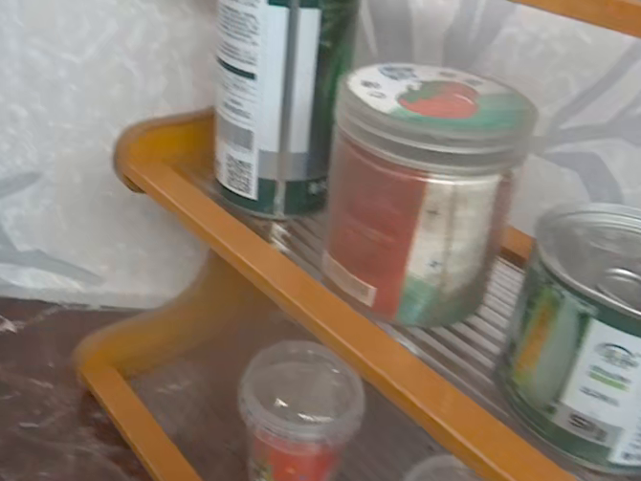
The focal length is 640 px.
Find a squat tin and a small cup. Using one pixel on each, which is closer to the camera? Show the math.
Squat tin: at (628, 337), depth ≈ 20.3 cm
Small cup: at (299, 422), depth ≈ 34.0 cm
Compare the depths: 20.3 < 34.0
Answer: squat tin
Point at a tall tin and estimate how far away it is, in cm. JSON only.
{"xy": [279, 80], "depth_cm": 31.6}
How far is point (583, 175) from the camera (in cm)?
51.5
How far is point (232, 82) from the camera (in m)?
0.325
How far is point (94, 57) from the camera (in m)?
0.469
